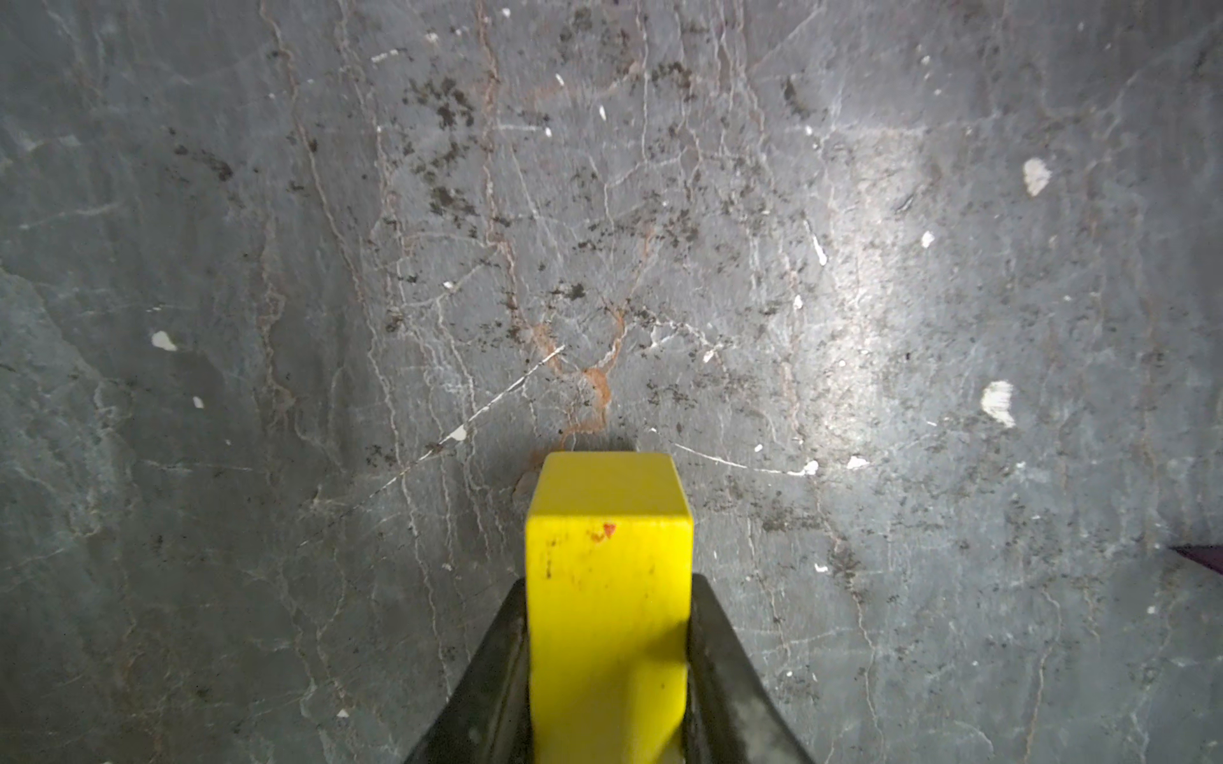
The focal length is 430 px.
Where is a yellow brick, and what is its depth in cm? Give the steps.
Pixel: (609, 521)
Edges: (527, 608), (689, 608)
Span in pixels = 689 − 527 = 162 px
Actual span ≈ 2.8 cm
Distance = focal length × actual span / span in pixels = 430 × 2.8 / 162 = 7.4 cm
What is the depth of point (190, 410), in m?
0.111
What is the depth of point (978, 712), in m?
0.127
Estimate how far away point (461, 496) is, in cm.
11.4
